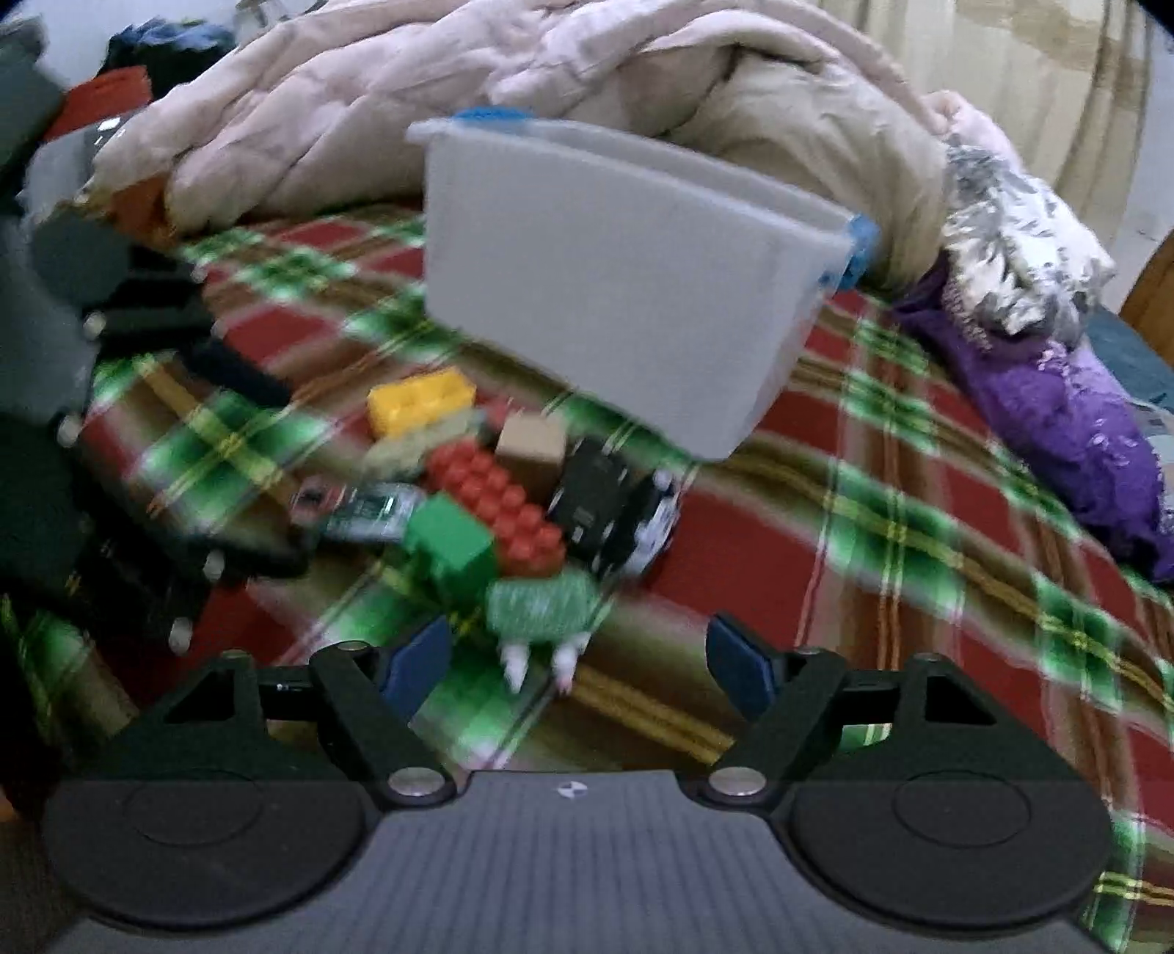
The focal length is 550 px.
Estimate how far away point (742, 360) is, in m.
0.249
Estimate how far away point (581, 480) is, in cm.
23.4
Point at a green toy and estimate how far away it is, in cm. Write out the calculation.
Location: (446, 541)
Opposite edges: (423, 574), (485, 527)
Size in the image = √((485 - 423)² + (574 - 527)²) = 78 px
Actual size ≈ 2.9 cm
Distance = focal length × actual size / size in the image = 550 × 2.9 / 78 = 20.4 cm
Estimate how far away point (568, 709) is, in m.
0.177
